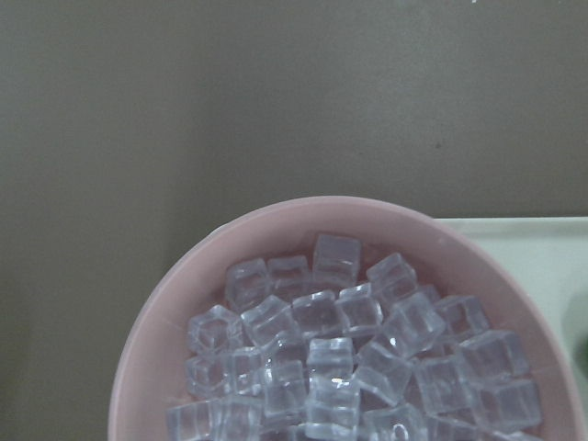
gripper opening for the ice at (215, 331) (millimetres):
30
